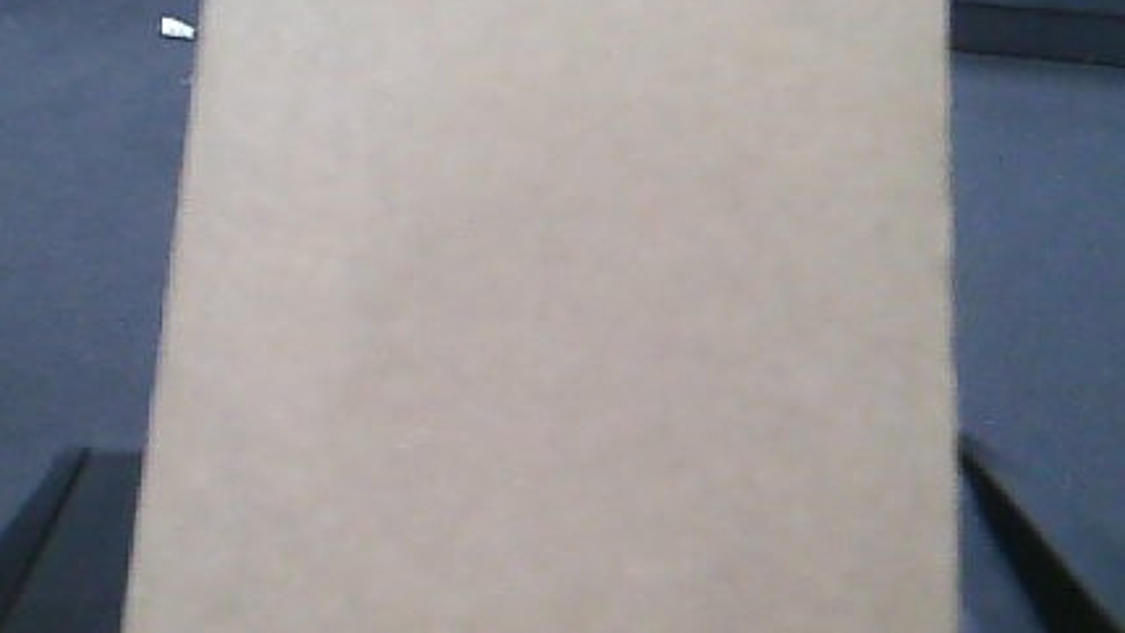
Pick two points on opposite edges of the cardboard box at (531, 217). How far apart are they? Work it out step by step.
True size ≈ 4.9 cm
Edges: (179, 217), (951, 217)
Size in the image = 951 - 179 = 772 px
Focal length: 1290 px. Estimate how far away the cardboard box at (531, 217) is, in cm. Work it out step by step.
Distance = focal length · true size / size in the image = 1290 · 4.9 / 772 = 8.2 cm
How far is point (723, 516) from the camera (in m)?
0.080
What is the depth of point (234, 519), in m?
0.081
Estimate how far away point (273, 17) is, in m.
0.085
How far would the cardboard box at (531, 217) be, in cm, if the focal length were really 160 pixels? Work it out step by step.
Distance = focal length · true size / size in the image = 160 · 4.9 / 772 = 1.0 cm
